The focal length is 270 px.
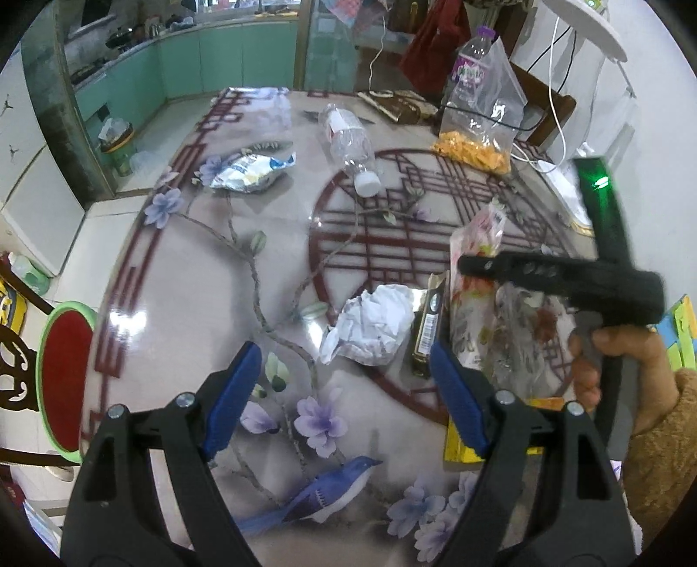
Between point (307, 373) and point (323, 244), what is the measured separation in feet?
0.442

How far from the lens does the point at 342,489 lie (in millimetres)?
165

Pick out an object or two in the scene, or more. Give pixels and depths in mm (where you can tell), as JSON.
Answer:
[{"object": "empty plastic bottle", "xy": [349, 144], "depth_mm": 321}, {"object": "crumpled paper ball", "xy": [370, 327], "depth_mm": 194}, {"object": "dark narrow wrapper", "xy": [429, 327], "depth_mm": 208}, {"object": "yellow packet", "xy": [462, 441]}, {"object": "silver crisp packet", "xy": [248, 172], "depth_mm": 301}, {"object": "flower-patterned desk", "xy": [196, 271], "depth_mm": 243}]

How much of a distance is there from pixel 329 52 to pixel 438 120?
2.282ft

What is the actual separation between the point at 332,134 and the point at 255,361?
321 mm

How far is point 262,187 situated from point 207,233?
87mm

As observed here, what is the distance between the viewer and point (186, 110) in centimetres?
173.4

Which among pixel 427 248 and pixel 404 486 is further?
pixel 427 248

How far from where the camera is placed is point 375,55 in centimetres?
75.3

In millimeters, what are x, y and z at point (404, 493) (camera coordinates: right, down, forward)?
(49, 187, 167)

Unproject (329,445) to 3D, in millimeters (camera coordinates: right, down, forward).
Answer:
(-14, 139, 184)

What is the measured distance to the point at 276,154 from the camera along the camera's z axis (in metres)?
0.352

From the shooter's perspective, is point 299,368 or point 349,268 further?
point 349,268

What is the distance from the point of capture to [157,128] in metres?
1.565

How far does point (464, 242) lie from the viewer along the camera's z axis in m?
0.248

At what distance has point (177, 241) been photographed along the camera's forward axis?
0.841 feet

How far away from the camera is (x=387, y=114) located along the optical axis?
433 millimetres

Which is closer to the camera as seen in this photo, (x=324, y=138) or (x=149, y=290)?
(x=149, y=290)
